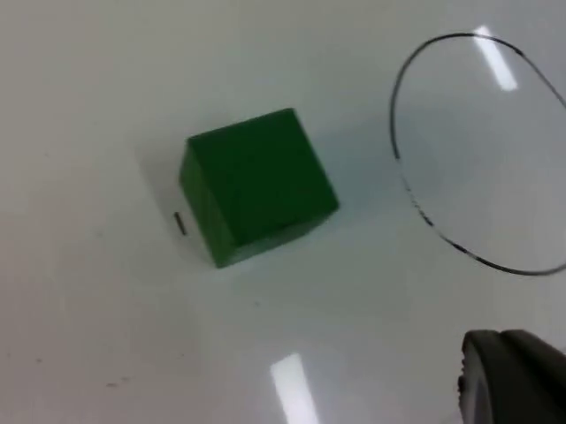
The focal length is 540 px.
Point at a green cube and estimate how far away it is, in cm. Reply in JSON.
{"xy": [257, 185], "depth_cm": 21.9}
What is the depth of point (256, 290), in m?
0.261
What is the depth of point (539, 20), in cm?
37.8
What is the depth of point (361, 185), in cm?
29.6
